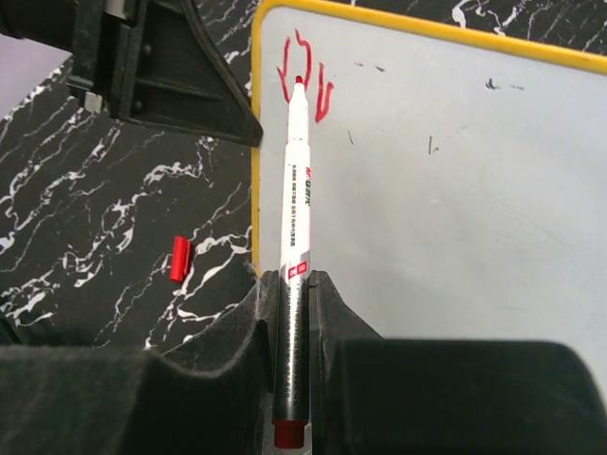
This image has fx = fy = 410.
- closer one (point (341,148), the slim white marker pen seen at (296,190)): The slim white marker pen seen at (296,190).
- closer to viewer point (237,215) vs point (480,159): Point (480,159).
- point (56,323) distance from viewpoint: 39.7 cm.
- estimated 3D distance, point (63,91) to the slim white marker pen seen at (296,190): 50.7 cm.
